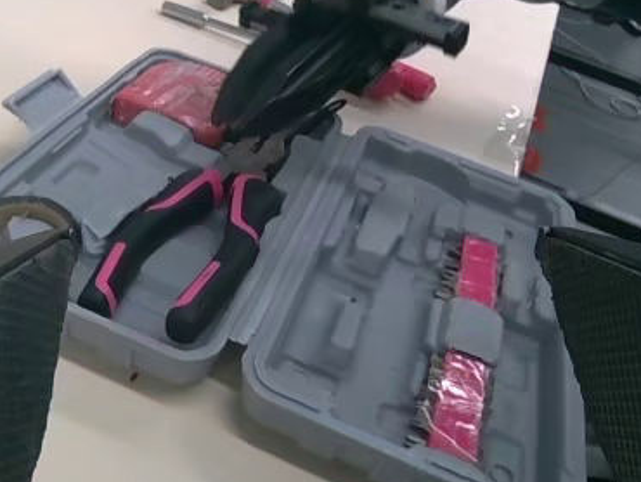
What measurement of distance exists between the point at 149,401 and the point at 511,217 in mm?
220

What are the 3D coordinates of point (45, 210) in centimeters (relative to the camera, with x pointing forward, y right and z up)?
(26.8, -11.1, 1.2)

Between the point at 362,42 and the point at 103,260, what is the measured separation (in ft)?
0.475

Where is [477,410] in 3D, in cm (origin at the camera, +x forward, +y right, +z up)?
(24.9, 5.4, -5.8)

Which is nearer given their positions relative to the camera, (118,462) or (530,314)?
(118,462)

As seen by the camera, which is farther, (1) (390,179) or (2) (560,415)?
(1) (390,179)

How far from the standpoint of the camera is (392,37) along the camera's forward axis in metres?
0.296

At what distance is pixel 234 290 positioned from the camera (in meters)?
0.266

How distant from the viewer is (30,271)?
0.270ft

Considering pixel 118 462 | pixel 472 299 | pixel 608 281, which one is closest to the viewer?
pixel 608 281

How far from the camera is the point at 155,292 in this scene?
0.853 feet

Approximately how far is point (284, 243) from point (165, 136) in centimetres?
8.7

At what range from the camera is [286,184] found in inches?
13.02

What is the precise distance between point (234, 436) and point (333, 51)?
6.41 inches

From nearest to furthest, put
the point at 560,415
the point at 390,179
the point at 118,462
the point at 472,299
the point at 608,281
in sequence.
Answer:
the point at 608,281
the point at 118,462
the point at 560,415
the point at 472,299
the point at 390,179

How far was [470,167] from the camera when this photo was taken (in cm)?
37.4

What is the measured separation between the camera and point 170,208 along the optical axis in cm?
28.6

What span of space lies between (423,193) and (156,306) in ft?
0.537

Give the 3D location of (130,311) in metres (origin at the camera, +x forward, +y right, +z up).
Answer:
(0.250, -0.070, -0.026)

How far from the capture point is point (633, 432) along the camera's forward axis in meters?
0.085

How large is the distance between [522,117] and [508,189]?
5.26 inches

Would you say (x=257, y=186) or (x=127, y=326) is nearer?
(x=127, y=326)

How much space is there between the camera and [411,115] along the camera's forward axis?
1.462 feet
